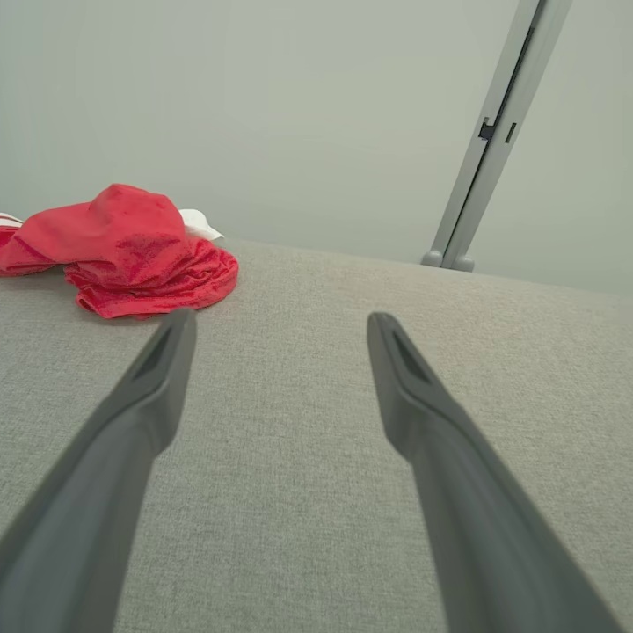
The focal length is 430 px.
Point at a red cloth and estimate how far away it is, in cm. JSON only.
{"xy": [145, 269], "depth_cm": 34.3}
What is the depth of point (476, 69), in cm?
70.1
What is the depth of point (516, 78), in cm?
71.0
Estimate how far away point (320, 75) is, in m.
0.717
